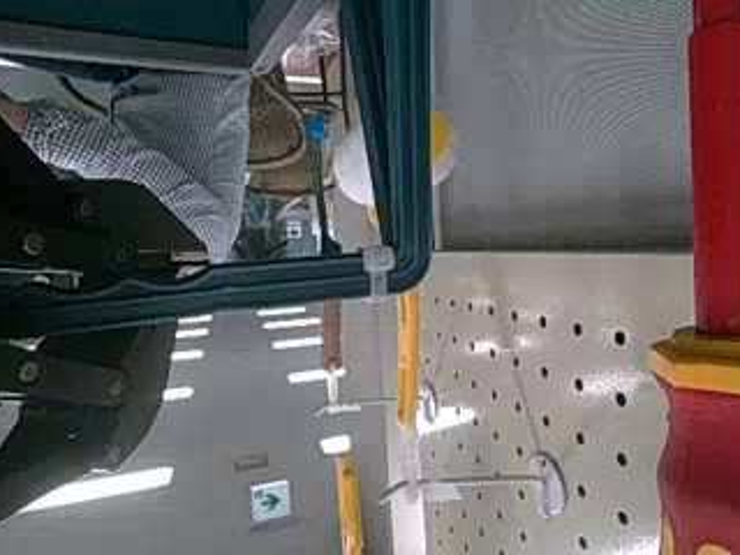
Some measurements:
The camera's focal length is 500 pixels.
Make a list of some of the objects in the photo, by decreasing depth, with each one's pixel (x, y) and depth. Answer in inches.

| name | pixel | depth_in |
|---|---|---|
| metal pegboard hook | [546, 479] | 11.4 |
| yellow handled tool | [408, 304] | 9.8 |

